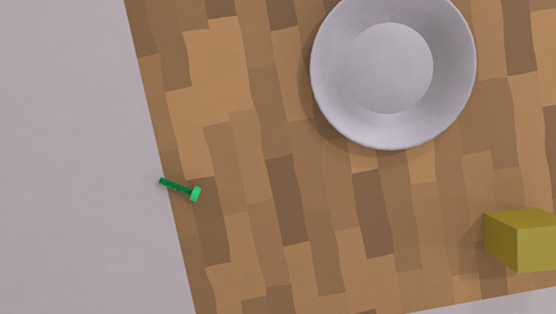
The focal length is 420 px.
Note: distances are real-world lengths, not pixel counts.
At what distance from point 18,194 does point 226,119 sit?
0.233 meters

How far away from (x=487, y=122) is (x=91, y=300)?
1.501 ft

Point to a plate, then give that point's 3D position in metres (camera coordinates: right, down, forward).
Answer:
(393, 66), at (0.114, -0.090, 0.423)

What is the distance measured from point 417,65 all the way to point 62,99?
14.14 inches

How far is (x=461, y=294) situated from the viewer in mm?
458

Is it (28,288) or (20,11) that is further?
(28,288)

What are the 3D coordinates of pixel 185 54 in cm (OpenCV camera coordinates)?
(-9.2, -10.2, 42.1)

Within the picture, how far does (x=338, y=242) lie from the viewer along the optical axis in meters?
0.448

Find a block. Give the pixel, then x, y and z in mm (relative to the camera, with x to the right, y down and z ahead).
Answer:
[528, 239], at (228, 76, 388)

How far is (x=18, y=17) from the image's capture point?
1.358 ft

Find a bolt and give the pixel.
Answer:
(181,188)

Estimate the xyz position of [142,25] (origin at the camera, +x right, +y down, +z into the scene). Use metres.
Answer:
(-0.135, -0.130, 0.417)

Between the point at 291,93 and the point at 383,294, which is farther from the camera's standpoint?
the point at 383,294

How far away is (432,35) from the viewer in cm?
41.6

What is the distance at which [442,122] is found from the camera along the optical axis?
1.363ft

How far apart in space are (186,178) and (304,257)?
0.150 metres

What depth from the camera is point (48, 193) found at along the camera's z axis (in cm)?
43.6

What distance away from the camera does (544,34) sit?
42.6 cm

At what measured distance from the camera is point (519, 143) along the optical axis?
1.440ft
